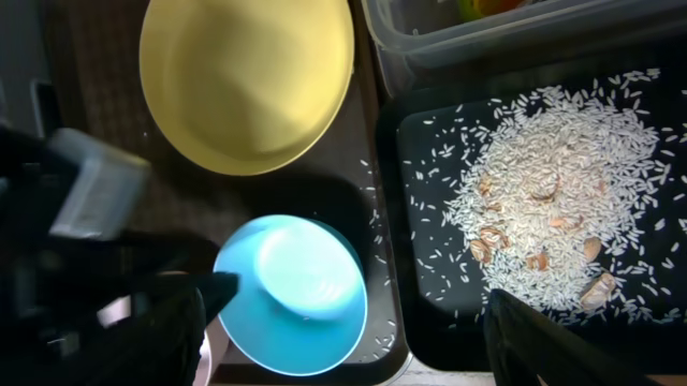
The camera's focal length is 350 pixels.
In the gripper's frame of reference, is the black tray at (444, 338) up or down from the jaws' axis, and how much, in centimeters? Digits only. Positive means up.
-14.0
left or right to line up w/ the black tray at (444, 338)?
right
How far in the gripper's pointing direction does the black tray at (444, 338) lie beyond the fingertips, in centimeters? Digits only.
12.2
